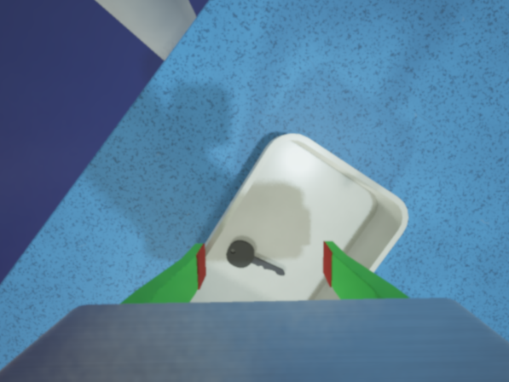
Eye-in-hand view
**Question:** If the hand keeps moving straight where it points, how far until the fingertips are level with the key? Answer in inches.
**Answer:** roughly 1.3 inches

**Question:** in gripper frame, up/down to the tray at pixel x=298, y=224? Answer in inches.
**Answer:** up 0.4 inches

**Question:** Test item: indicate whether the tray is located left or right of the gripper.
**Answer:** right

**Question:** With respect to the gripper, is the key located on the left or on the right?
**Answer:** left

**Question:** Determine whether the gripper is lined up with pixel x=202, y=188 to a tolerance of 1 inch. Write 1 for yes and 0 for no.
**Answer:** 0

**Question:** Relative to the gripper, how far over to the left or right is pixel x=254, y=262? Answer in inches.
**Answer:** left 0.3 inches

